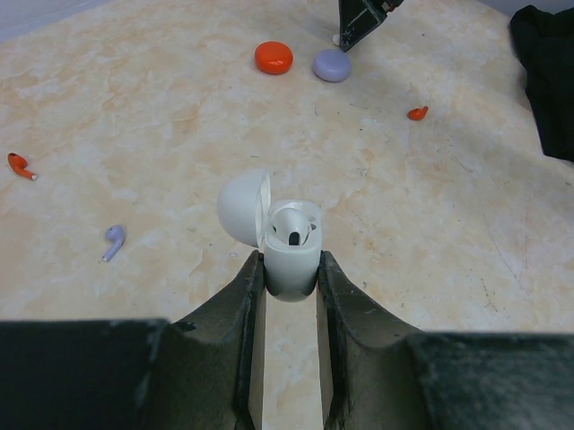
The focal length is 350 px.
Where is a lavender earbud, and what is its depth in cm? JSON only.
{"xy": [114, 240], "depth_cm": 30.8}
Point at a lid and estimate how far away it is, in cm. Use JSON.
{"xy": [240, 208], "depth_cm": 11.9}
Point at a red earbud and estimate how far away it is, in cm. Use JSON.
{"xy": [19, 166], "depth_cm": 33.4}
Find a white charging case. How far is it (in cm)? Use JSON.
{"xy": [292, 262], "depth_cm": 11.5}
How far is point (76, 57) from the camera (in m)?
0.426
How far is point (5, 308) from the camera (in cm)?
27.6
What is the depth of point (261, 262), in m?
0.129
